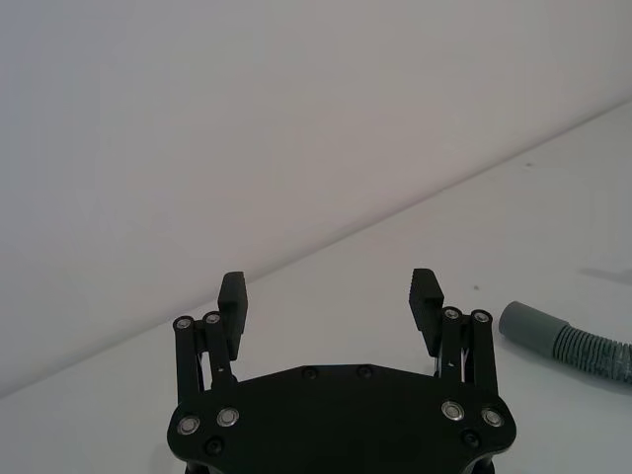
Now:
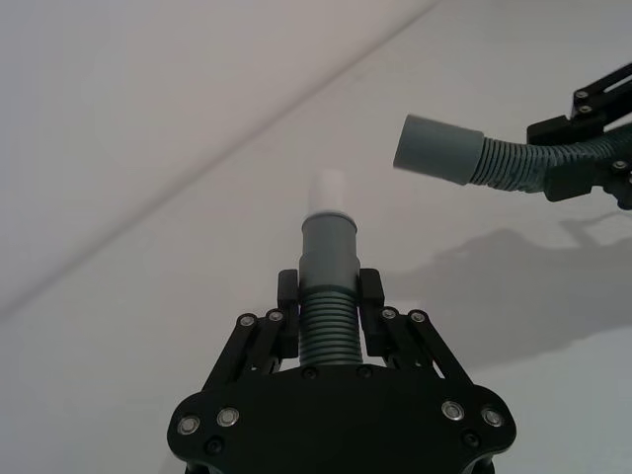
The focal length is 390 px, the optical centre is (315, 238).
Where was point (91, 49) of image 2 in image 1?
[302, 147]
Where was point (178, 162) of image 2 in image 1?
[344, 234]
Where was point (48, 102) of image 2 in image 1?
[267, 182]
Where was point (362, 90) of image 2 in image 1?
[520, 189]
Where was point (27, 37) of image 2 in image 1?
[267, 139]
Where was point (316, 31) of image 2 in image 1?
[480, 134]
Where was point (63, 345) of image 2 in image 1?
[247, 359]
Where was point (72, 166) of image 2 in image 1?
[270, 228]
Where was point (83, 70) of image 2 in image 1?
[294, 161]
